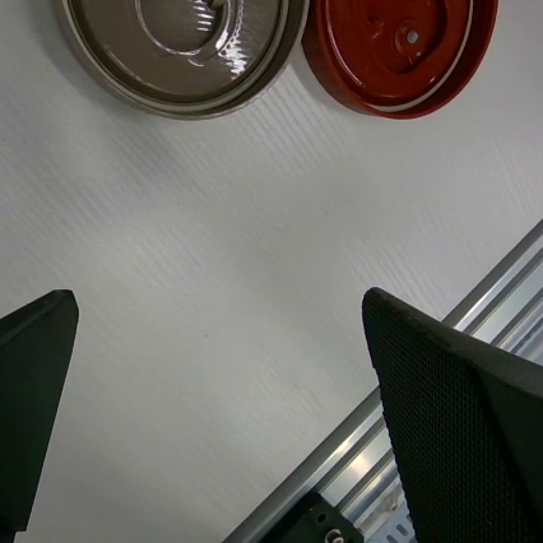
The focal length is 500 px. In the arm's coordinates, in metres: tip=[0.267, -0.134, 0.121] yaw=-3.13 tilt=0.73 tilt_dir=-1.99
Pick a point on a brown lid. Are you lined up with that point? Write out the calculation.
Brown lid: at (186, 19)
Going straight down, the gripper lands at: (140, 231)
Offset right in the picture ≈ 0.024 m
Offset up in the picture ≈ 0.099 m
Picture right, in the arm's axes = (cos(yaw), sin(yaw)) = (cos(-3.13), sin(-3.13)) = (-1.000, -0.012)
Picture up, in the arm's axes = (-sin(yaw), cos(yaw)) = (0.012, -1.000)
Move = offset right × picture right + offset up × picture up = 0.024 × (-1.000, -0.012) + 0.099 × (0.012, -1.000) = (-0.023, -0.099) m
New position = tip + move = (0.267, -0.134) + (-0.023, -0.099) = (0.244, -0.233) m
Length of the move = √((-0.023)² + (-0.099)²) = 0.102 m
Lined up (within 0.02 m)? 0.102 ≥ 0.02, so no
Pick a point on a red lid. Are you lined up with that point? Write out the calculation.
Red lid: at (404, 0)
Going straight down, the gripper lands at: (140, 231)
Offset right in the picture ≈ 0.147 m
Offset up in the picture ≈ 0.117 m
Picture right, in the arm's axes = (cos(yaw), sin(yaw)) = (cos(-3.13), sin(-3.13)) = (-1.000, -0.012)
Picture up, in the arm's axes = (-sin(yaw), cos(yaw)) = (0.012, -1.000)
Move = offset right × picture right + offset up × picture up = 0.147 × (-1.000, -0.012) + 0.117 × (0.012, -1.000) = (-0.146, -0.119) m
New position = tip + move = (0.267, -0.134) + (-0.146, -0.119) = (0.121, -0.253) m
Length of the move = √((-0.146)² + (-0.119)²) = 0.188 m
Lined up (within 0.02 m)? 0.188 ≥ 0.02, so no
